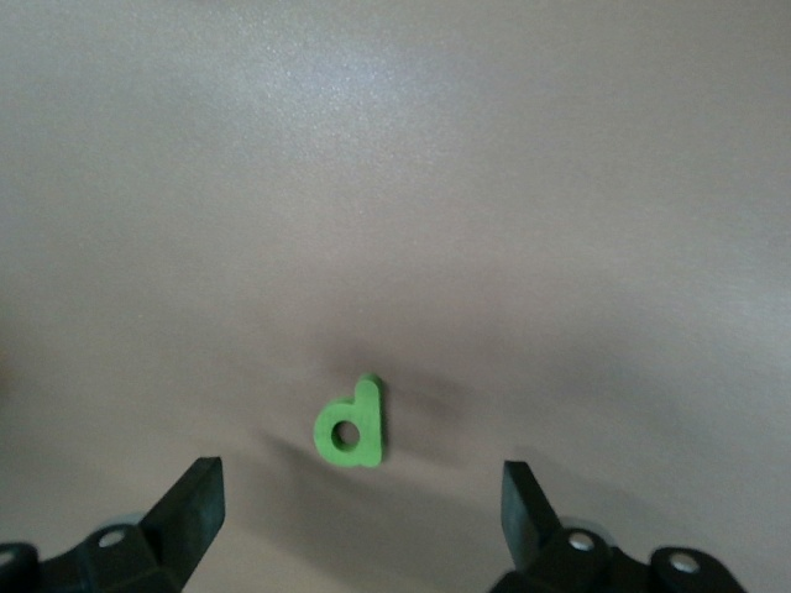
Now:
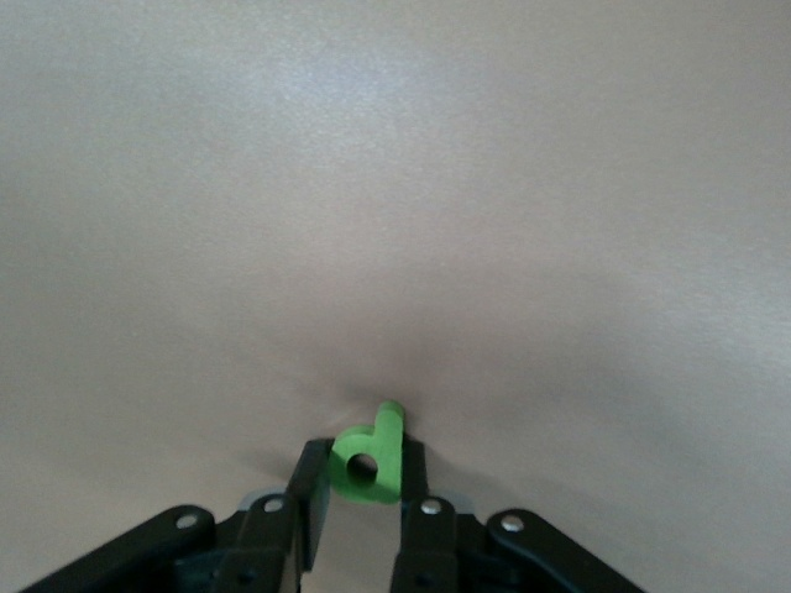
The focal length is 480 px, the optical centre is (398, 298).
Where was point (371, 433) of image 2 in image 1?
[352, 401]
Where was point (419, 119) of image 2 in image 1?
[389, 110]
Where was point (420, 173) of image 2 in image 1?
[392, 160]
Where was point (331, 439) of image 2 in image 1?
[318, 408]
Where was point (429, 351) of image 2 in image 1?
[406, 323]
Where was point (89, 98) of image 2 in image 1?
[91, 102]
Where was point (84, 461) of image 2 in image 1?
[98, 434]
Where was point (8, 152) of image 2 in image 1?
[20, 154]
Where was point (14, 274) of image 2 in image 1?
[29, 265]
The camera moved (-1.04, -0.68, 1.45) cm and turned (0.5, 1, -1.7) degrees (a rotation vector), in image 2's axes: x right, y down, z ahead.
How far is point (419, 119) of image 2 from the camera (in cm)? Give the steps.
In image 1: (389, 110)
Lens distortion: small
Without the rotation = (389, 110) rotated by (-0.5, -1, 1.7) degrees = (386, 114)
Parallax in x = 386 - 419 = -33 px
Pixels from centre = 386 - 398 = -12 px
Depth = (focal length × move right - pixels from centre × move ahead) / parallax = (480 × (-1.04) - (-12) × 1.45) / (-33) = (-499.2 - (-17.4)) / (-33) = -481.8 / (-33) = 14.6 cm
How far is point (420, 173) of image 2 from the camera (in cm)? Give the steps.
In image 1: (392, 160)
Lens distortion: small
Without the rotation = (392, 160) rotated by (-0.5, -1, 1.7) degrees = (388, 164)
Parallax in x = 388 - 420 = -32 px
Pixels from centre = 388 - 398 = -10 px
Depth = (focal length × move right - pixels from centre × move ahead) / parallax = (480 × (-1.04) - (-10) × 1.45) / (-32) = (-499.2 - (-14.5)) / (-32) = -484.7 / (-32) = 15.1 cm
